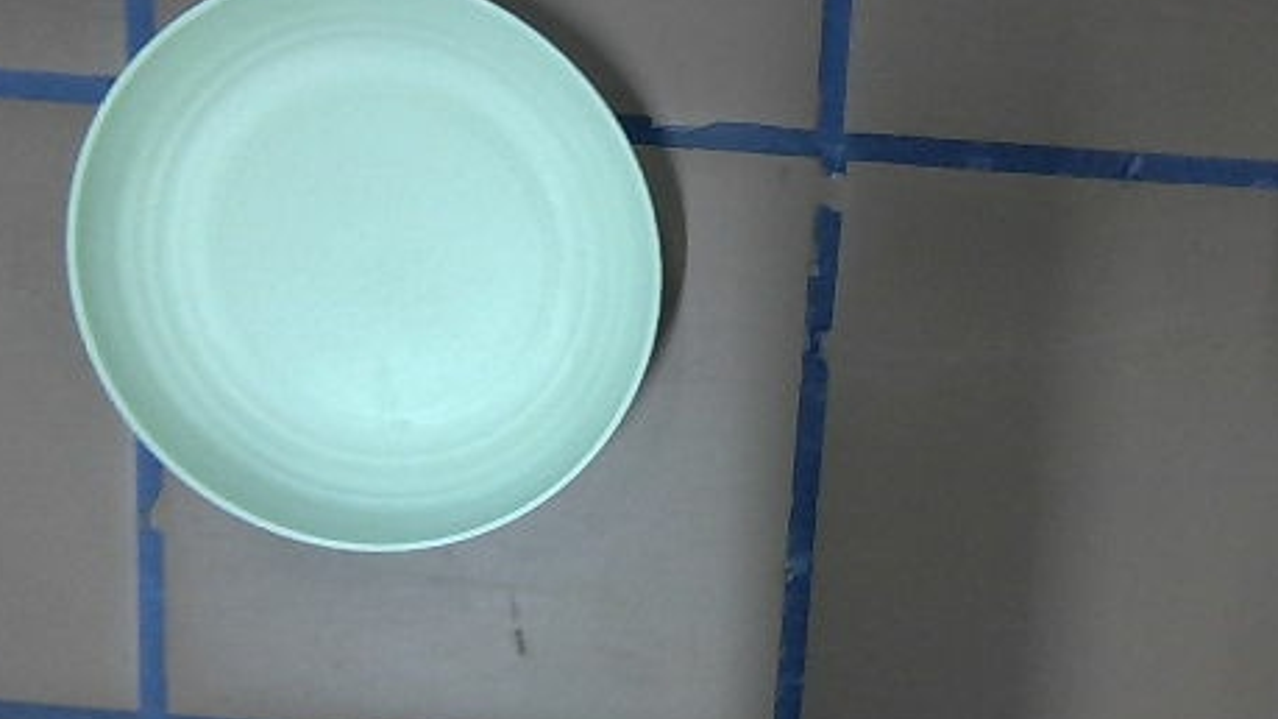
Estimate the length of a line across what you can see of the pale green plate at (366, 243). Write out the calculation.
Real size: about 20.0 cm
Edge pixels: (68, 257), (658, 257)
Apparent size = 658 - 68 = 590 px
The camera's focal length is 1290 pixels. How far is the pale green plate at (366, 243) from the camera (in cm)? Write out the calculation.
Depth = focal length * real size / apparent size = 1290 * 20.0 / 590 = 43.7 cm
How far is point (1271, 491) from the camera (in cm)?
47.7
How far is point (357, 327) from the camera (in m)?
0.47
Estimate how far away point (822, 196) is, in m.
0.46
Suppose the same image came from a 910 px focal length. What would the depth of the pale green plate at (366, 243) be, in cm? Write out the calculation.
Depth = focal length * real size / apparent size = 910 * 20.0 / 590 = 30.8 cm
